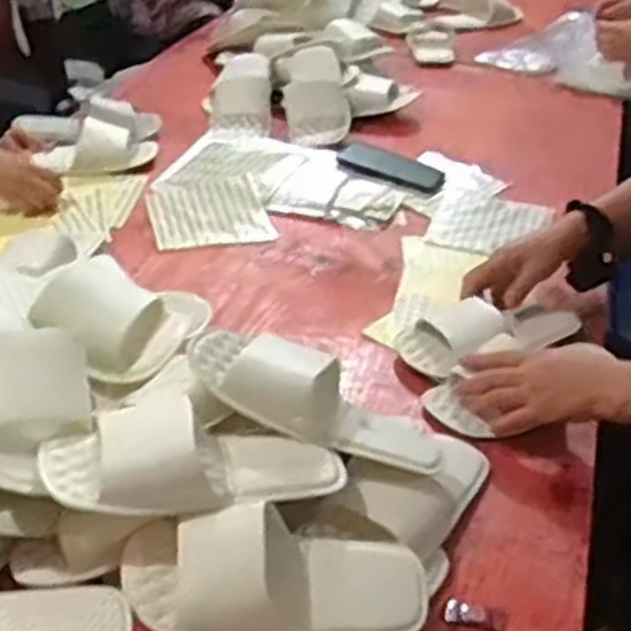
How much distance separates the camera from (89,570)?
2.181 ft

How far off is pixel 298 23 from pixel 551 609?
1.091 meters

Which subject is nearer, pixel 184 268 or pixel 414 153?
pixel 184 268

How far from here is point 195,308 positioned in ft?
3.079

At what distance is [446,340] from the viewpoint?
0.947 meters

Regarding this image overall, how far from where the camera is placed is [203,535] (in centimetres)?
63.0

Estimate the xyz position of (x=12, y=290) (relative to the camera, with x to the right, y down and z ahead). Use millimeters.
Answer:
(-277, -21, 822)

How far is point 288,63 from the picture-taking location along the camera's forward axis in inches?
57.07

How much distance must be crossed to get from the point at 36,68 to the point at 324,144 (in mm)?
646

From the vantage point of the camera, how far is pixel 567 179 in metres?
1.327

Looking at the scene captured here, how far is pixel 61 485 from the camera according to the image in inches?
25.11

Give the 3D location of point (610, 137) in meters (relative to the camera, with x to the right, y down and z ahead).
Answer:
(0.454, -0.270, 1.409)

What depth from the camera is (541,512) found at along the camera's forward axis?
778 mm

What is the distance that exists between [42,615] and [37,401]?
17.2cm

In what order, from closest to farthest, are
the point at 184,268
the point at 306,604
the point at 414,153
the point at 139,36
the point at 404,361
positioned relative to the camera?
the point at 306,604, the point at 404,361, the point at 184,268, the point at 414,153, the point at 139,36

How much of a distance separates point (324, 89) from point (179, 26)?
644 millimetres

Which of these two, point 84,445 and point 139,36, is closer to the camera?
point 84,445

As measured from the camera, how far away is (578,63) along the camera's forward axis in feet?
5.242

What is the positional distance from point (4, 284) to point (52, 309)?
57 millimetres

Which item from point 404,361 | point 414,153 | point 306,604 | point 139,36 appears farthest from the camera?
point 139,36

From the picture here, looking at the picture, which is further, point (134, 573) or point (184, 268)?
point (184, 268)

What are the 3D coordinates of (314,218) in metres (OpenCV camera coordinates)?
(-0.001, -0.127, 1.206)

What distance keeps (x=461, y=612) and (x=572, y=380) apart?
0.261 metres
